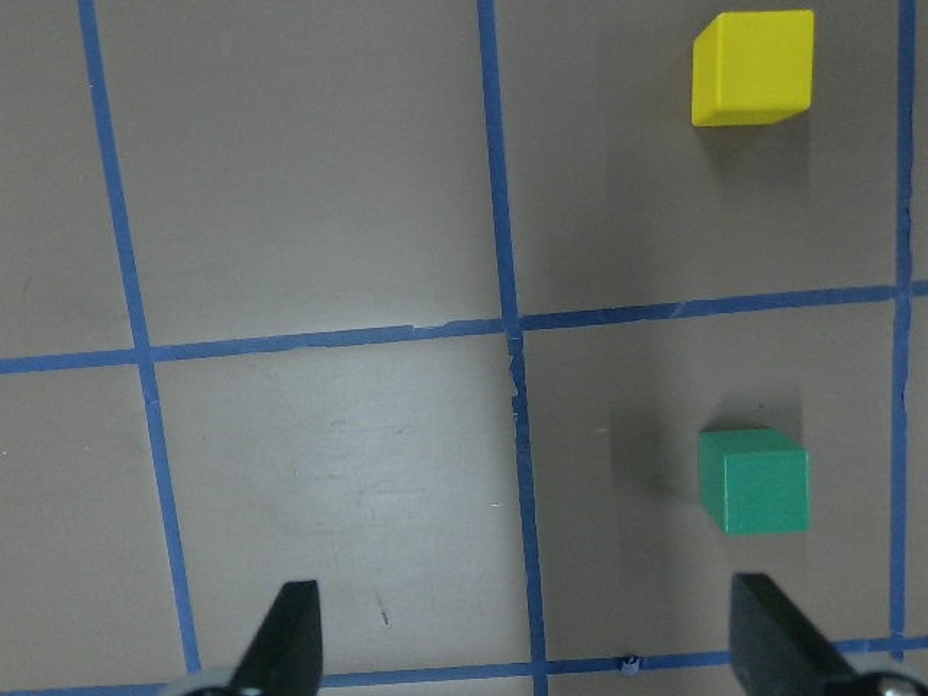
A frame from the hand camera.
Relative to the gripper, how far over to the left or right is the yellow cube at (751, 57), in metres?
Probably 0.134 m to the right.

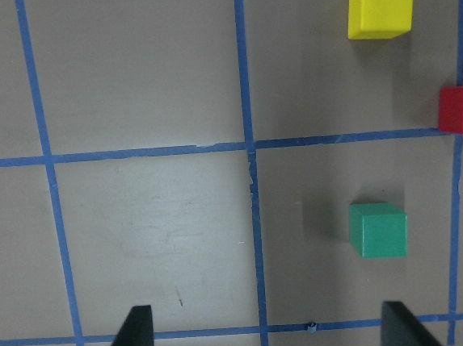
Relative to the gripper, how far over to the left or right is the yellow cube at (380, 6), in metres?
Probably 0.127 m to the right.

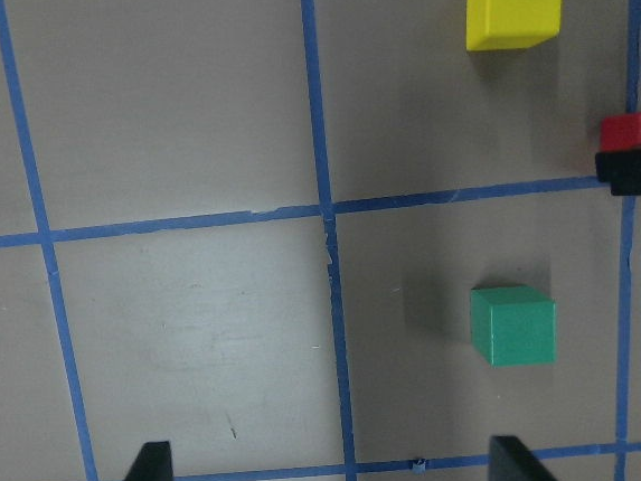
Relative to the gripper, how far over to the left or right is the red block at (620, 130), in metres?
Probably 0.232 m to the right.

